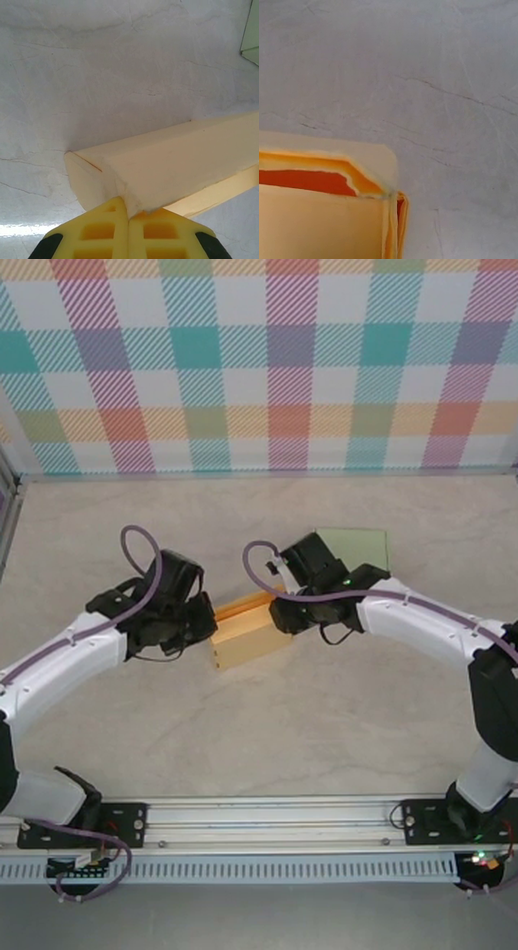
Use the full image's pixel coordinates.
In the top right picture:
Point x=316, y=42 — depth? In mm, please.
209mm.
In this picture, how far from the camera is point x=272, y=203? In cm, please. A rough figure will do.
9cm.
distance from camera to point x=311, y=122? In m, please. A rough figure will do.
0.20m.
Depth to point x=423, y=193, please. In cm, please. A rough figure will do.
19cm.
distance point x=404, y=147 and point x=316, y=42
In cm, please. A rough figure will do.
8cm.
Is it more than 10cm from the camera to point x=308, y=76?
Yes.
